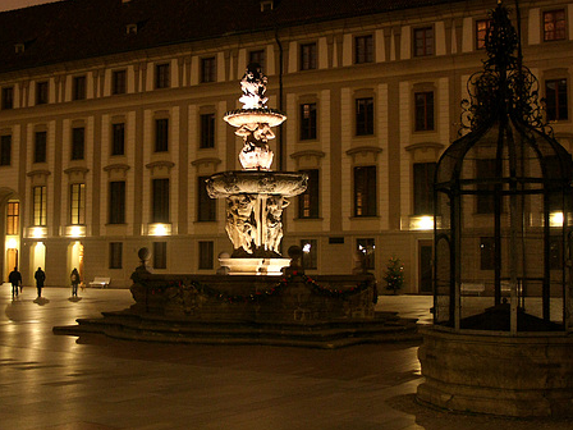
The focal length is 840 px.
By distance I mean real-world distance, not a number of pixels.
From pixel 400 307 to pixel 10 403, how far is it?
19.0 metres

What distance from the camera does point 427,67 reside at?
3649cm

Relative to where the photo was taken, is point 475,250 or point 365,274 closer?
point 365,274

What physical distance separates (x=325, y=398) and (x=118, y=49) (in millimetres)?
37471

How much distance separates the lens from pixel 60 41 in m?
47.8

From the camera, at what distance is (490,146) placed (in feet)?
31.8

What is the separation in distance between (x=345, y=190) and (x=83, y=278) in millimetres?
15224

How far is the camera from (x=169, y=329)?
15.2m

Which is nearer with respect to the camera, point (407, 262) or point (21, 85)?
point (407, 262)

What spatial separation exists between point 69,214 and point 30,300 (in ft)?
45.7

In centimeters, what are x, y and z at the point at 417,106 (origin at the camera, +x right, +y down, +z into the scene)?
(572, -472, 3686)

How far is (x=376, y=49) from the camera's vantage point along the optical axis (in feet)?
123

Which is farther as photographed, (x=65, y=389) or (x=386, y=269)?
(x=386, y=269)

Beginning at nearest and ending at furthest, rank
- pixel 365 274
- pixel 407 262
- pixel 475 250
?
pixel 365 274 → pixel 475 250 → pixel 407 262

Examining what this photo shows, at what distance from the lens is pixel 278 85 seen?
39.8 m

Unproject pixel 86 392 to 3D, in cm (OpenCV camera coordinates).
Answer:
(-225, 199, 944)

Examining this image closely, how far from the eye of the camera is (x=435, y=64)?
3635cm

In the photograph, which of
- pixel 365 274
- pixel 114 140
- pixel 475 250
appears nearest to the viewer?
pixel 365 274

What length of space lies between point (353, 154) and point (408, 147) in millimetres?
2594

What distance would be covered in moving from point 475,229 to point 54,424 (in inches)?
388

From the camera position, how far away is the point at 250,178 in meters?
18.0

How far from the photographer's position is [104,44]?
45424 mm

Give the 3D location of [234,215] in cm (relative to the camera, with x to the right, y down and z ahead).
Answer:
(-114, 1, 1856)
